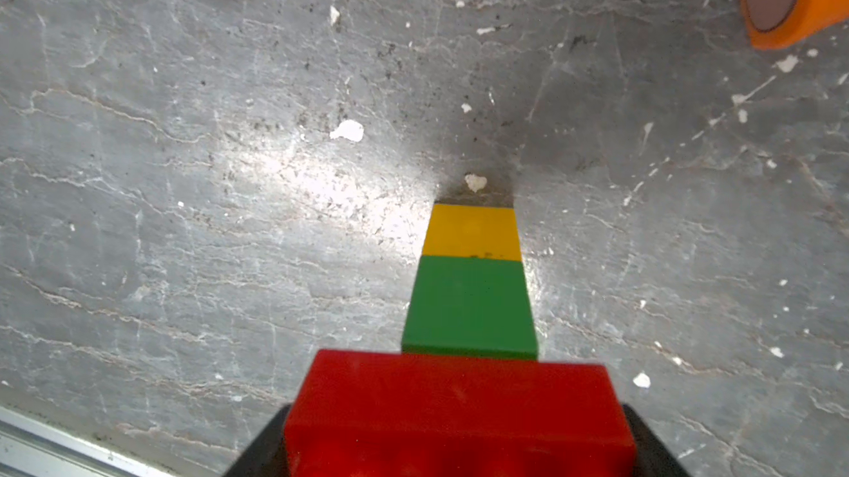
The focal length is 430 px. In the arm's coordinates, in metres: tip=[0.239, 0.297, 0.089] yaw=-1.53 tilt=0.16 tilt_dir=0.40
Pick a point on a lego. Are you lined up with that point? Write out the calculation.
Lego: pixel (451, 458)
Where the gripper would land: (463, 425)
Error right in the picture ~ -0.002 m
Error up in the picture ~ 0.009 m, ignoring height (the point only appears below the landing spot because of the viewpoint)
Picture right, in the arm's axes = (cos(yaw), sin(yaw)) = (cos(-1.53), sin(-1.53)) = (0.041, -0.999)
Picture up, in the arm's axes = (-sin(yaw), cos(yaw)) = (0.999, 0.041)
Move = error right * picture right + error up * picture up = -0.002 * (0.041, -0.999) + 0.009 * (0.999, 0.041) = (0.009, 0.002) m
Target = tip + move = (0.239, 0.297) + (0.009, 0.002) = (0.248, 0.299) m
Length of the move = sqrt(0.009**2 + 0.002**2) = 0.009 m
Lined up (within 0.02 m)? 0.009 < 0.02, so yes
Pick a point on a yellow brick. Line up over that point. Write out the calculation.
Yellow brick: pixel (467, 232)
Where the gripper would land: (463, 425)
Error right in the picture ~ -0.002 m
Error up in the picture ~ 0.016 m
Picture right, in the arm's axes = (cos(yaw), sin(yaw)) = (cos(-1.53), sin(-1.53)) = (0.041, -0.999)
Picture up, in the arm's axes = (-sin(yaw), cos(yaw)) = (0.999, 0.041)
Move = error right * picture right + error up * picture up = -0.002 * (0.041, -0.999) + 0.016 * (0.999, 0.041) = (0.016, 0.003) m
Target = tip + move = (0.239, 0.297) + (0.016, 0.003) = (0.255, 0.300) m
Length of the move = sqrt(0.016**2 + 0.003**2) = 0.016 m
Already lined up (within 0.02 m)? 0.016 < 0.02, so yes
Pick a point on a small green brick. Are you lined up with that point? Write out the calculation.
Small green brick: pixel (467, 315)
Where the gripper would land: (463, 425)
Error right in the picture ~ 0.000 m
Error up in the picture ~ 0.013 m
Picture right, in the arm's axes = (cos(yaw), sin(yaw)) = (cos(-1.53), sin(-1.53)) = (0.041, -0.999)
Picture up, in the arm's axes = (-sin(yaw), cos(yaw)) = (0.999, 0.041)
Move = error right * picture right + error up * picture up = 0.000 * (0.041, -0.999) + 0.013 * (0.999, 0.041) = (0.013, 0.001) m
Target = tip + move = (0.239, 0.297) + (0.013, 0.001) = (0.252, 0.298) m
Length of the move = sqrt(0.013**2 + 0.001**2) = 0.013 m
Lined up (within 0.02 m)? 0.013 < 0.02, so yes
